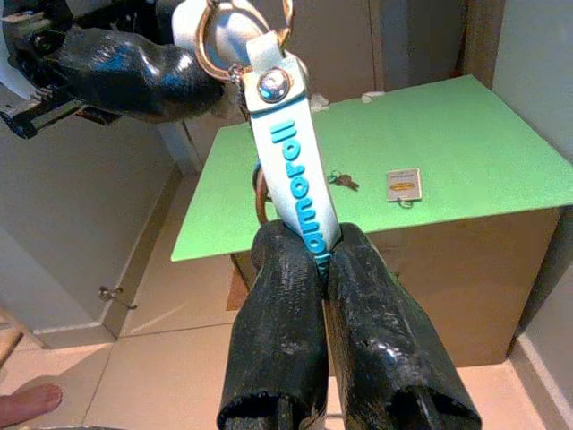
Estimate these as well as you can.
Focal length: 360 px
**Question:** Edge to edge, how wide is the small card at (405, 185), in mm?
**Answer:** 49 millimeters

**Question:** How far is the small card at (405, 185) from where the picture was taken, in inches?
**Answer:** 21.8 inches

